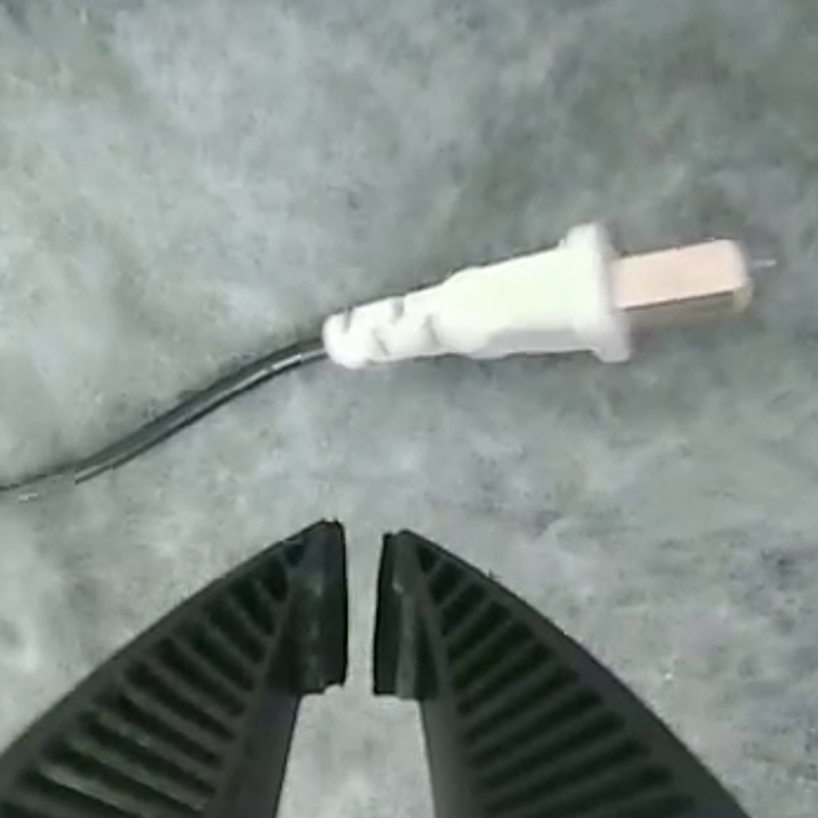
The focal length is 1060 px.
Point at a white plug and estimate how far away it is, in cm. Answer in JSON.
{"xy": [567, 297], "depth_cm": 12.4}
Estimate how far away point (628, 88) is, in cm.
14.1
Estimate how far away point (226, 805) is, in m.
0.087
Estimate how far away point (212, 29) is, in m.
0.143
